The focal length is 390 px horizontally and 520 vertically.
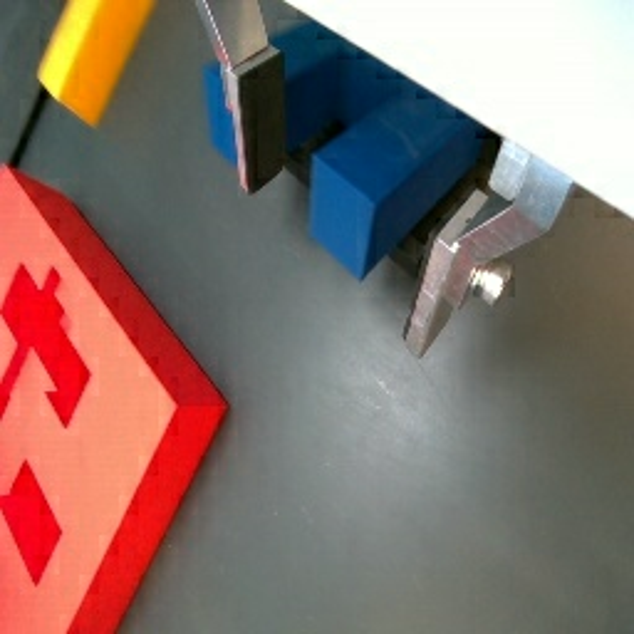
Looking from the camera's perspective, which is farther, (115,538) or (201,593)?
(201,593)

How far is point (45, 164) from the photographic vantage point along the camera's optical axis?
1.217ft

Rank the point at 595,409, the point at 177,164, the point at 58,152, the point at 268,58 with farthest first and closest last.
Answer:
the point at 58,152 → the point at 177,164 → the point at 595,409 → the point at 268,58

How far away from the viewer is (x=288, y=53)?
18.8 cm

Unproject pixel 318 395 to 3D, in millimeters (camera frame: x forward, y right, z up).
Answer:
(237, 5, -34)

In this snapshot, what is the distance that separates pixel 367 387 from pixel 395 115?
11.3 cm

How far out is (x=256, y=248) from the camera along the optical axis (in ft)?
0.87

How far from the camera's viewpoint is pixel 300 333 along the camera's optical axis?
0.25 metres

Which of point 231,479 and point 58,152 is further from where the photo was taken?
point 58,152

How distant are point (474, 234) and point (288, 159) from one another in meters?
0.14

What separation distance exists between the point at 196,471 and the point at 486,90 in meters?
0.25

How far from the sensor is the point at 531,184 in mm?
87

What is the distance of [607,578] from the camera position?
0.17 metres

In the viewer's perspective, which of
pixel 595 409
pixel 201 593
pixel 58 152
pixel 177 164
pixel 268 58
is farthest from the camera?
pixel 58 152

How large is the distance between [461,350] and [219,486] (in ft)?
0.54

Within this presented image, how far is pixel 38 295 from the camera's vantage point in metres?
0.30

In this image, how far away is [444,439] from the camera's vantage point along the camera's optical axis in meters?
0.21

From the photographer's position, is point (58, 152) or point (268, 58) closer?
point (268, 58)

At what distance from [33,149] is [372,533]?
41.3cm

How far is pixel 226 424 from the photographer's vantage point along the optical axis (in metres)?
0.26

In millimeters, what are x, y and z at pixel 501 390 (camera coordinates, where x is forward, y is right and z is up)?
(199, 99, -27)

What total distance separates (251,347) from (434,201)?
0.445 ft

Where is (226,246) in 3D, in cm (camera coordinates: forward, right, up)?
(27.6, -5.9, 3.9)
